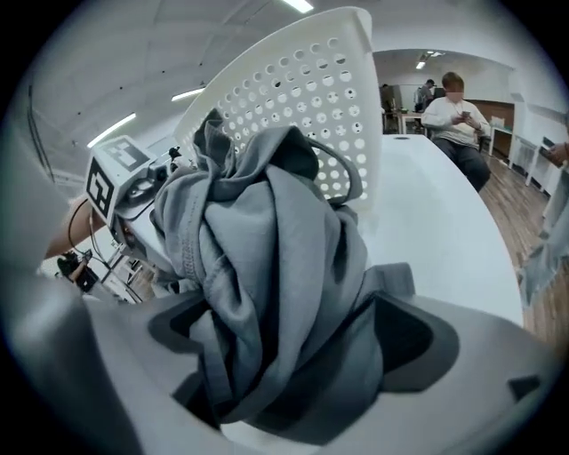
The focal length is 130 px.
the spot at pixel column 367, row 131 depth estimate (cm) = 10
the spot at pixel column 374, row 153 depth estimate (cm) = 12
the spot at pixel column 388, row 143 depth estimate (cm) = 38
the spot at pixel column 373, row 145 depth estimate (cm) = 11
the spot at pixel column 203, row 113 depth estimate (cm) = 14
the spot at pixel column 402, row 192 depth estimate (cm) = 18
